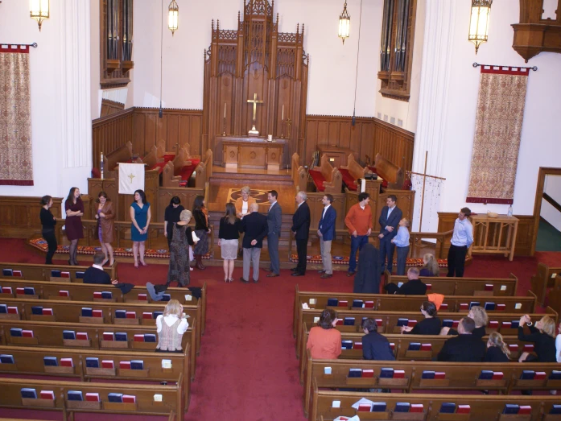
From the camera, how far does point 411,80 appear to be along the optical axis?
569 inches

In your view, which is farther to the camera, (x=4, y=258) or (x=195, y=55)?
(x=195, y=55)

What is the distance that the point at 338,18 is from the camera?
1852 cm

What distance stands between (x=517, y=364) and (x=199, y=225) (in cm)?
576

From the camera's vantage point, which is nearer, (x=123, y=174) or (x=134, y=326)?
(x=134, y=326)

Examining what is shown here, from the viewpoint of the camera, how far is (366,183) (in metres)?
12.4

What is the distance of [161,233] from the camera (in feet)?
42.0

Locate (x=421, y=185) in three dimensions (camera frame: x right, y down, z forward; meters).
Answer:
(3.07, -0.54, 13.25)

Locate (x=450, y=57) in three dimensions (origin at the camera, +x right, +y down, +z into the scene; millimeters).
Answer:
(3514, -3165, 12569)

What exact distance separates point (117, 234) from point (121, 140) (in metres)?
5.50

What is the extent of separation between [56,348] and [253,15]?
46.5 ft

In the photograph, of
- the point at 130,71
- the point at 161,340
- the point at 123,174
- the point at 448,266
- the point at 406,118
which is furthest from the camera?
the point at 130,71

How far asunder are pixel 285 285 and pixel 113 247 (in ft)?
11.8

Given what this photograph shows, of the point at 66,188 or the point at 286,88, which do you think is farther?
the point at 286,88

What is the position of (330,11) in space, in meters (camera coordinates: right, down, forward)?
(1.53, -6.08, 18.53)

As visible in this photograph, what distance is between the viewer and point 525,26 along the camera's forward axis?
12201 millimetres

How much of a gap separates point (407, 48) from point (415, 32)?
23.8 inches

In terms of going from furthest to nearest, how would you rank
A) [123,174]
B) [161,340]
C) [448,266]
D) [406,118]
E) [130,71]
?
1. [130,71]
2. [406,118]
3. [123,174]
4. [448,266]
5. [161,340]

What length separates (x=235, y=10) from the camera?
60.3 ft

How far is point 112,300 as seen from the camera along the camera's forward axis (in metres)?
7.87

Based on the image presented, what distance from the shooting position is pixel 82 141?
1264 cm

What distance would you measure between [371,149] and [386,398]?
14.4 metres

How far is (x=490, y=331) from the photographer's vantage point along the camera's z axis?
785 cm
